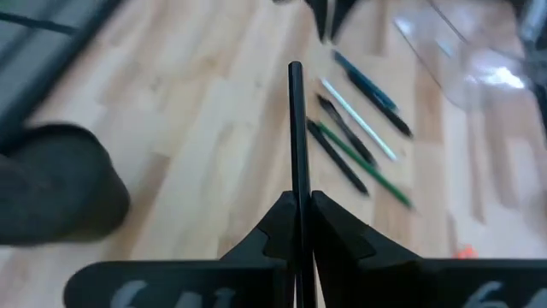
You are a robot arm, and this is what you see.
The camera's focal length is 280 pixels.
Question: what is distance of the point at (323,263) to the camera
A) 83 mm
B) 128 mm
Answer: A

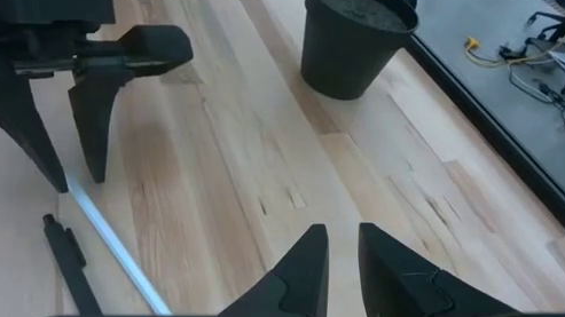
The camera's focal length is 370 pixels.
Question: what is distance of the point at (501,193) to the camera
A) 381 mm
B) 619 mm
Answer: A

